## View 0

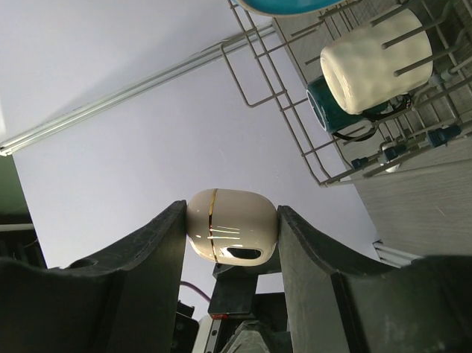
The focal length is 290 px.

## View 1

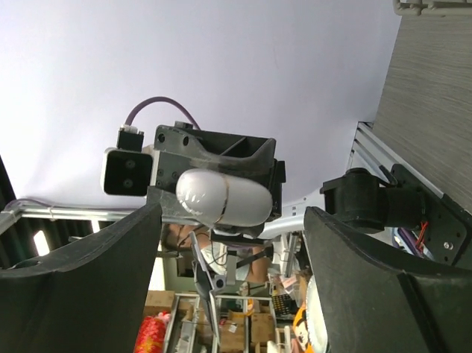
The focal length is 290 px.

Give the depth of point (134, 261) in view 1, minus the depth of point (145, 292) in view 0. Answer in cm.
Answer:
3.3
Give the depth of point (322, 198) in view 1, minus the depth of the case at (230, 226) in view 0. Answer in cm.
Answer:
31.9
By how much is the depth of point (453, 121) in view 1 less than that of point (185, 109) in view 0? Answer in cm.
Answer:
52.4
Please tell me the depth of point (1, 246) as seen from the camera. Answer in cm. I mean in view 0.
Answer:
220.1
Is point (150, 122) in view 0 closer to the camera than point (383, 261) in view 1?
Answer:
No
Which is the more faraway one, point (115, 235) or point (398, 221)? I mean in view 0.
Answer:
point (115, 235)
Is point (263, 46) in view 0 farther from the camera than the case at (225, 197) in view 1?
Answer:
Yes
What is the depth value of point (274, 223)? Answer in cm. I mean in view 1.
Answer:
52.2
